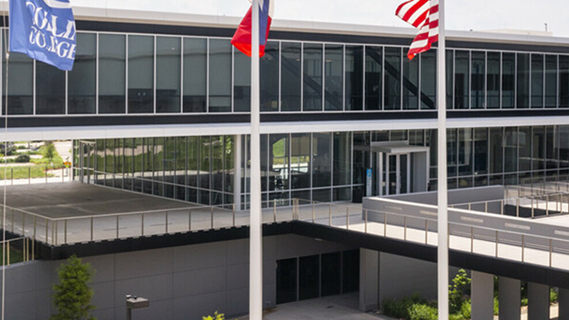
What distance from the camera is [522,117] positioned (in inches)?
1613

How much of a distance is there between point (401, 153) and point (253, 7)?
23.4 metres

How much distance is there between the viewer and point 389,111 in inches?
1408

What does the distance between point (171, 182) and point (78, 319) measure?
1099 centimetres

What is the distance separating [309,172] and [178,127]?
7071mm

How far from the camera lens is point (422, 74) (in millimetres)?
37072

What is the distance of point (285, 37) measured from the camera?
31.8 m

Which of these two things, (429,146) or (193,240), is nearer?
(193,240)

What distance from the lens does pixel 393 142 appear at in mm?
37102

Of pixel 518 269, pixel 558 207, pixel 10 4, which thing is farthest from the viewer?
pixel 558 207

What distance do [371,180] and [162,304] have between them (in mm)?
11973

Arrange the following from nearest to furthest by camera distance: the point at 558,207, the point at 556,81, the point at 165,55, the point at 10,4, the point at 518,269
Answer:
the point at 10,4
the point at 518,269
the point at 165,55
the point at 558,207
the point at 556,81

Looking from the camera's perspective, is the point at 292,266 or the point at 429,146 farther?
the point at 429,146

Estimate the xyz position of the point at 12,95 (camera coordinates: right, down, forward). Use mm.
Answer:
(-8489, -2007, 25223)

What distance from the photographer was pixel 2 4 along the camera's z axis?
25333 mm

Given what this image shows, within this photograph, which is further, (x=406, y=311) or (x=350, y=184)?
(x=350, y=184)

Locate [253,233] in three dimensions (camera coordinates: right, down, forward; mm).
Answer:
(-546, 1304, 14594)

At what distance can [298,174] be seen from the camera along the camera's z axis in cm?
3352

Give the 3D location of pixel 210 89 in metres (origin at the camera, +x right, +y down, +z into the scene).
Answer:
(-2.71, -2.56, 29.97)

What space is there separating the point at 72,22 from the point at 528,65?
3298 cm

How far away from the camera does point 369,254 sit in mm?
31056

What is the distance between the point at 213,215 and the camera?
30324mm

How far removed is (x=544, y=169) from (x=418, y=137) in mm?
10102
